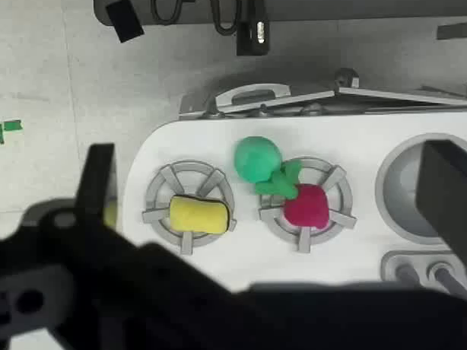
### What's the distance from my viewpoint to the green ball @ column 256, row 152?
~79.6 centimeters

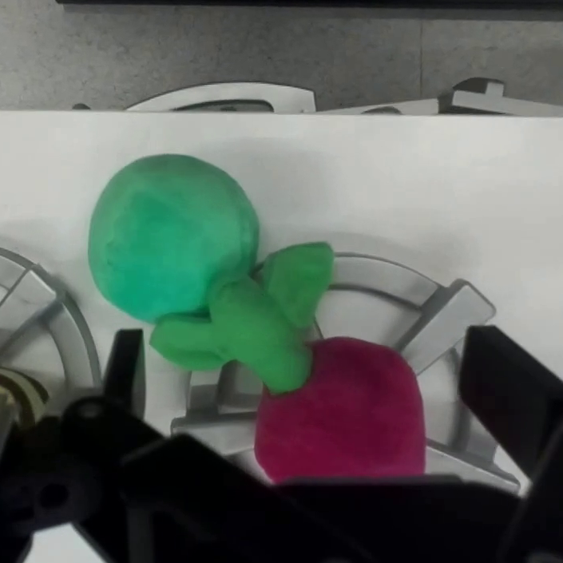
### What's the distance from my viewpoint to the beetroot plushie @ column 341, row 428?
~20.0 centimeters

